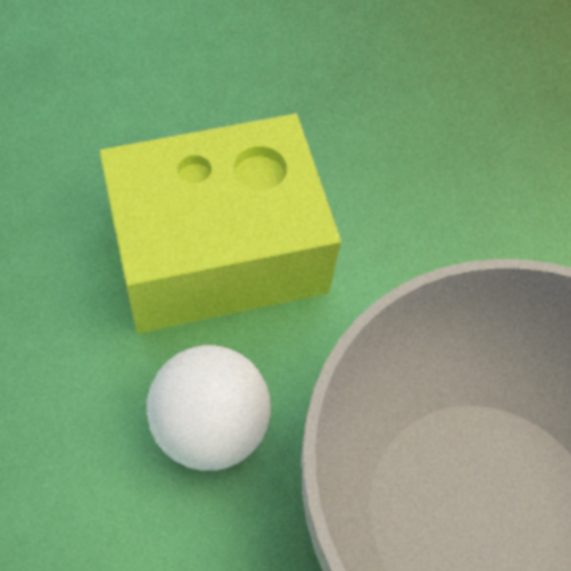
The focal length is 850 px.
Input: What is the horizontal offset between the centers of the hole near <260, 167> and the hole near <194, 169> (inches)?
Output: about 1 inch
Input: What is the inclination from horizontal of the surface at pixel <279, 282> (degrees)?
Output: about 90°
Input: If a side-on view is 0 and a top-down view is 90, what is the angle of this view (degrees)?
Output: about 62°
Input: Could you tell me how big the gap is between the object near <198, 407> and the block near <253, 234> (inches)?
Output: about 1 inch
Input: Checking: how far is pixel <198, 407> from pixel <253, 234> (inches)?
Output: about 3 inches
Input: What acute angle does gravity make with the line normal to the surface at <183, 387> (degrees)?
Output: about 22°
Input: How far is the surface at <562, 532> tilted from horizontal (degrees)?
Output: about 0°
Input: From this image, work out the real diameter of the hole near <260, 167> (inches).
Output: about 1 inch
